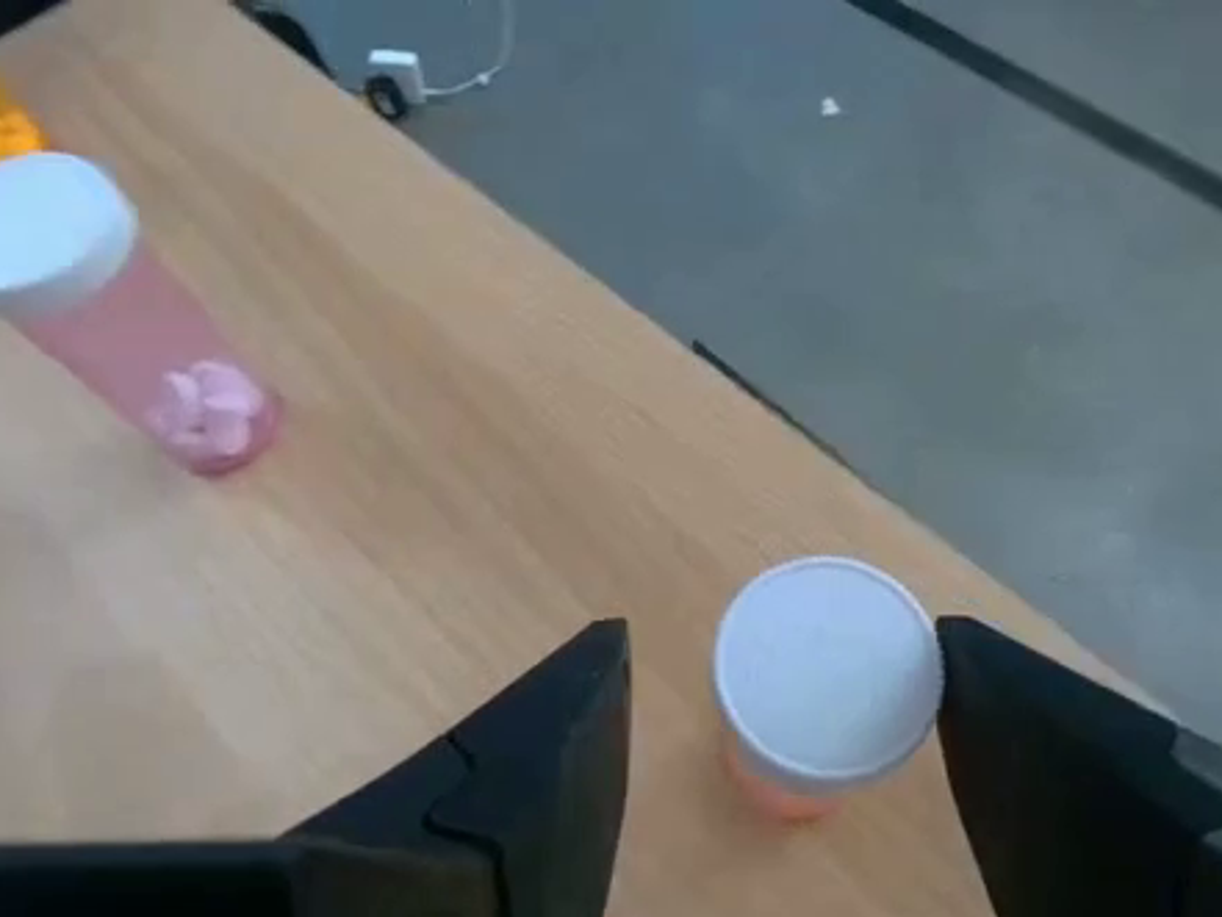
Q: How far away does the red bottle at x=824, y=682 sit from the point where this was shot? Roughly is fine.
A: That's 99 millimeters.
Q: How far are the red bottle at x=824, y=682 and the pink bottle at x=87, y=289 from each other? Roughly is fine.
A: roughly 119 millimeters
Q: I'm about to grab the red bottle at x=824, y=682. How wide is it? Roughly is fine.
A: roughly 25 millimeters
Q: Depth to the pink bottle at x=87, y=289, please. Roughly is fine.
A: Its depth is about 129 millimeters.
